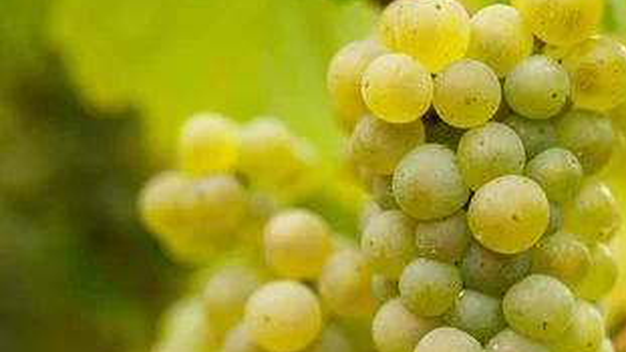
The estimated depth of the green grape at [351, 77] from the camera is 27.2 centimeters.
The photo places the point at [222, 182] at a depth of 31.7 centimeters.
The point at [504, 159] lies at roughly 25.8 centimeters from the camera.
As the crow flies, the green grape at [351, 77] to the point at [222, 182] is 5.3 centimeters.
In camera coordinates, the point at [546, 340] has a depth of 25.9 centimeters.
